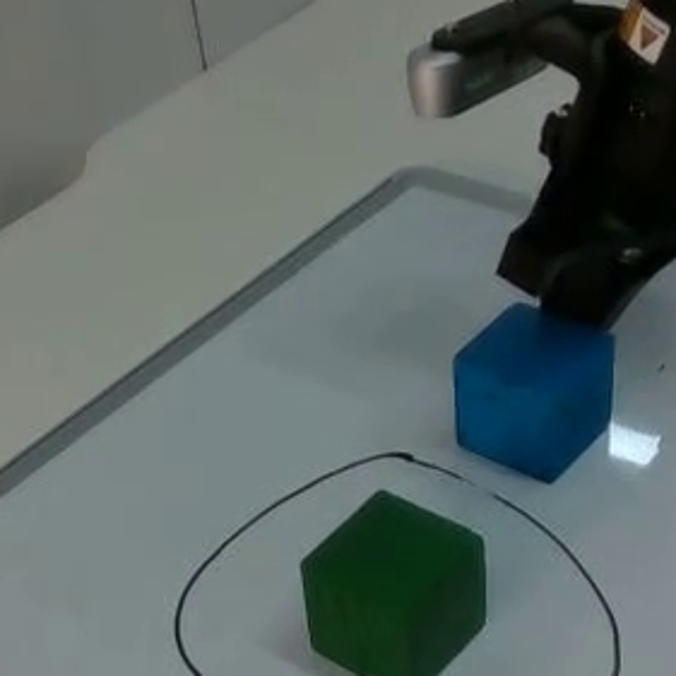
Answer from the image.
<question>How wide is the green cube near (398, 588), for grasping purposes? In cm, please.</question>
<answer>Approximately 7cm.</answer>
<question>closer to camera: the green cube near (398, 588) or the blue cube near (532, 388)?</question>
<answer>The green cube.</answer>
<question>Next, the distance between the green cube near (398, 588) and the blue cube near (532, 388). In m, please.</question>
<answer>Approximately 0.13m.</answer>
